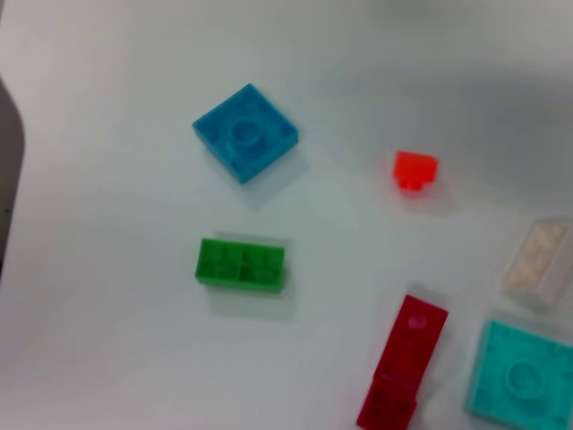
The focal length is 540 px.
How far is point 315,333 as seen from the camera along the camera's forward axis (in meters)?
0.20

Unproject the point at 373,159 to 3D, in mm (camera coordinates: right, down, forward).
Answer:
(34, -25, 227)

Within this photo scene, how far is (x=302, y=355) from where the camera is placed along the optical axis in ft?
0.65

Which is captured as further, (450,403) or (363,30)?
(363,30)

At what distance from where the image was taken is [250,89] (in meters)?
0.23

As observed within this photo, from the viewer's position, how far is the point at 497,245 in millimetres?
210

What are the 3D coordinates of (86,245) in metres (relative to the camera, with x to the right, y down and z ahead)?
(-0.082, 0.011, 0.217)

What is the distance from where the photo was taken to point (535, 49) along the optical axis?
246mm

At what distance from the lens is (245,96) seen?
0.754 feet

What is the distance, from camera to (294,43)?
0.829 feet

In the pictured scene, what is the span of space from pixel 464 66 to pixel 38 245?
195 millimetres

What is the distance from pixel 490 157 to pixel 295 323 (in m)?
0.11

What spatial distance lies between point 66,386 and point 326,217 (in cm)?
11.4

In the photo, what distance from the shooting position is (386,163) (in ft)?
0.74

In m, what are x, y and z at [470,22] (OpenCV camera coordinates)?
(0.082, -0.091, 0.253)

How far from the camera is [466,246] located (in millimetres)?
210

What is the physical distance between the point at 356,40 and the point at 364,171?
6.8 cm

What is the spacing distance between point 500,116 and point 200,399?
0.17 metres

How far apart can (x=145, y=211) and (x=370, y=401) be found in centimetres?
11.4

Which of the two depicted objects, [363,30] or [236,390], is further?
[363,30]

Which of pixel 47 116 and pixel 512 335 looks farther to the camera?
pixel 47 116
